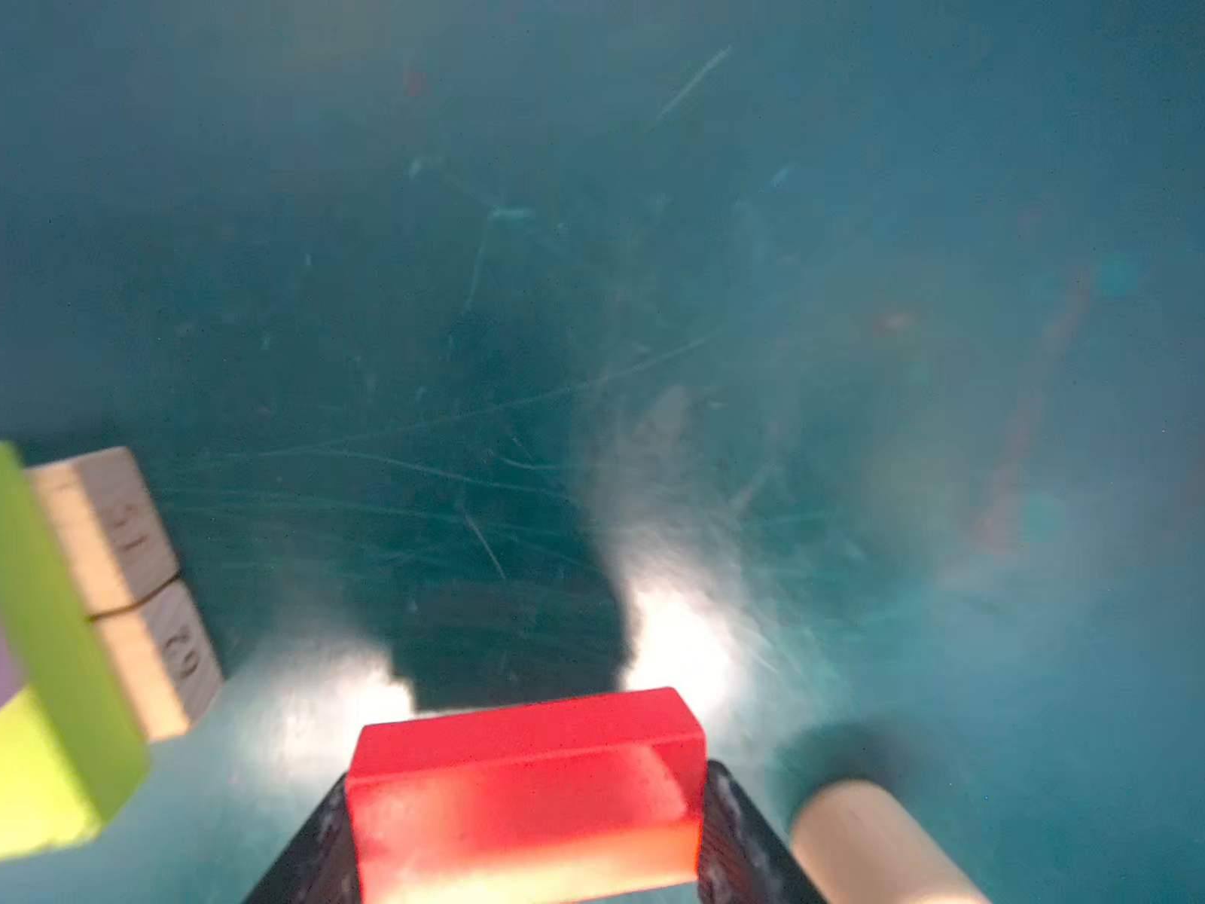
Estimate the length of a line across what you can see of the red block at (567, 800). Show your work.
Physical span ≈ 5.6 cm
Opposite edges: (352, 829), (703, 783)
Span in pixels = √((703 - 352)² + (829 - 783)²) = 354 px
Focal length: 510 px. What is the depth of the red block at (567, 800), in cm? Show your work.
Depth = focal length × physical span / span in pixels = 510 × 5.6 / 354 = 8.1 cm
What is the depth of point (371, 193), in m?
0.087
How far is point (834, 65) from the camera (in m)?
0.086
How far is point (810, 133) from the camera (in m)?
0.088
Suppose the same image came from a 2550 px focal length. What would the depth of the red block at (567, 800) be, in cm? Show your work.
Depth = focal length × physical span / span in pixels = 2550 × 5.6 / 354 = 40.3 cm
